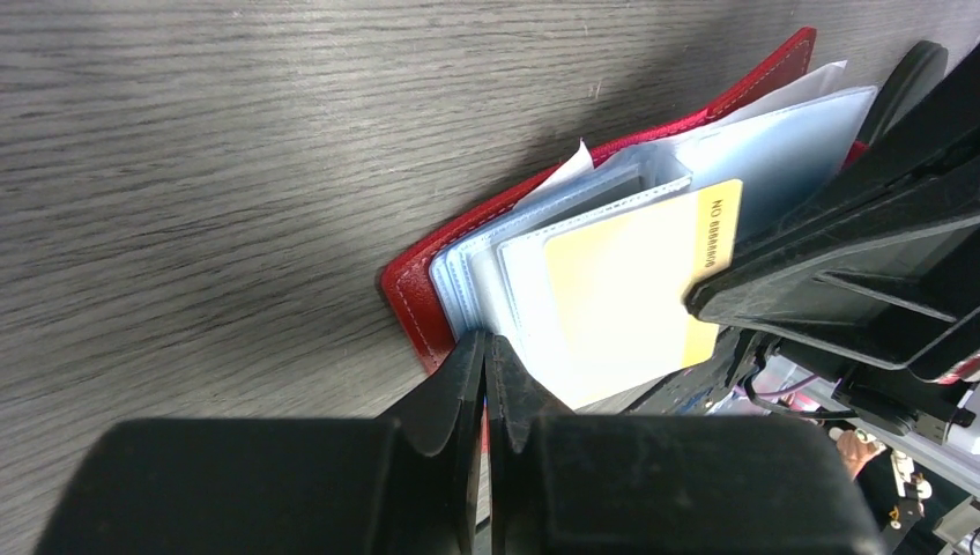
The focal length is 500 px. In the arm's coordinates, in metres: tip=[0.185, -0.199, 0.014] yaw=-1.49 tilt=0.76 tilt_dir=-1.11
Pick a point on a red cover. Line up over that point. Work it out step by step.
Red cover: at (409, 291)
Where the gripper would land: (465, 329)
Error right in the picture ≈ -0.021 m
Error up in the picture ≈ 0.028 m
Picture right, in the arm's axes = (cos(yaw), sin(yaw)) = (cos(-1.49), sin(-1.49)) = (0.081, -0.997)
Picture up, in the arm's axes = (-sin(yaw), cos(yaw)) = (0.997, 0.081)
Move = error right × picture right + error up × picture up = -0.021 × (0.081, -0.997) + 0.028 × (0.997, 0.081) = (0.026, 0.023) m
Target = tip + move = (0.185, -0.199) + (0.026, 0.023) = (0.211, -0.176) m
Length of the move = √(0.026² + 0.023²) = 0.035 m
Lined up before the move (within 0.02 m)? 0.035 ≥ 0.02, so no
